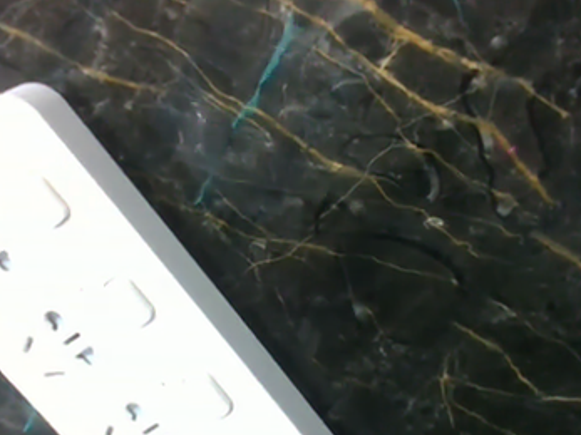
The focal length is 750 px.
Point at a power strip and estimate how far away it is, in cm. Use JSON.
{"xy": [14, 220], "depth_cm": 23.9}
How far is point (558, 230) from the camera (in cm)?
24.9
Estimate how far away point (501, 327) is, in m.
0.264
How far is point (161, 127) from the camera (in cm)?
25.4
